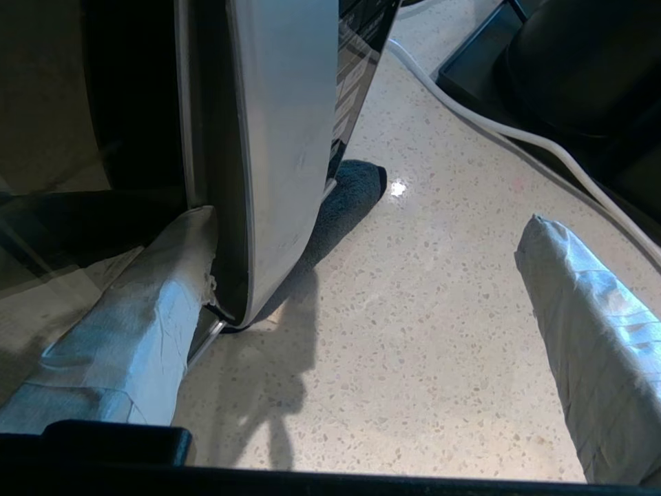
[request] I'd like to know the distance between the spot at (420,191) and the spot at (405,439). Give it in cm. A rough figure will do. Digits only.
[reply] 18
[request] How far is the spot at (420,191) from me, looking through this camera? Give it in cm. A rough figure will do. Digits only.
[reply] 34
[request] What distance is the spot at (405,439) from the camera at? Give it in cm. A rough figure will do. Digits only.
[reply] 27
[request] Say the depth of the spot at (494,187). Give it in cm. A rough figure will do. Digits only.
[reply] 35
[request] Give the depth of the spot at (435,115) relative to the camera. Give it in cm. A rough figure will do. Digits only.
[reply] 37
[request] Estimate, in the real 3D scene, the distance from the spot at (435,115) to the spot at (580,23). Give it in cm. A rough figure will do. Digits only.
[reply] 12
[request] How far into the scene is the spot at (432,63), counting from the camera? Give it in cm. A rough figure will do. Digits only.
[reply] 39
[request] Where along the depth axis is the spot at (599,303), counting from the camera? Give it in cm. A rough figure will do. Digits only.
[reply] 9
